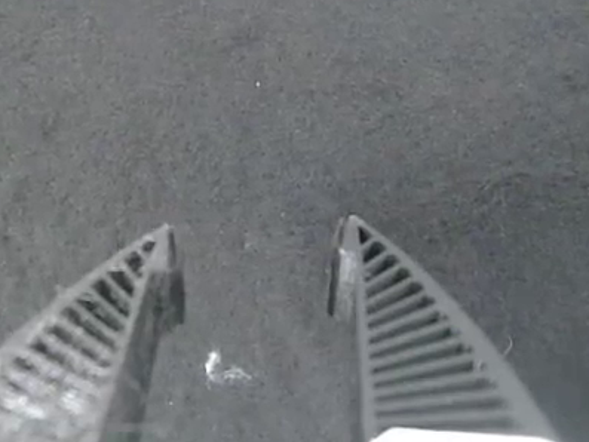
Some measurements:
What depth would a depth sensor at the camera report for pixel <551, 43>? ~21.0 cm
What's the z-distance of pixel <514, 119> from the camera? ~20.3 cm
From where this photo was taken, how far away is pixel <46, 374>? ~9.4 cm
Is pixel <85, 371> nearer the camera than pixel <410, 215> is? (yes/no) yes
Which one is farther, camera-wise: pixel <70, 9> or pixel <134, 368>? pixel <70, 9>
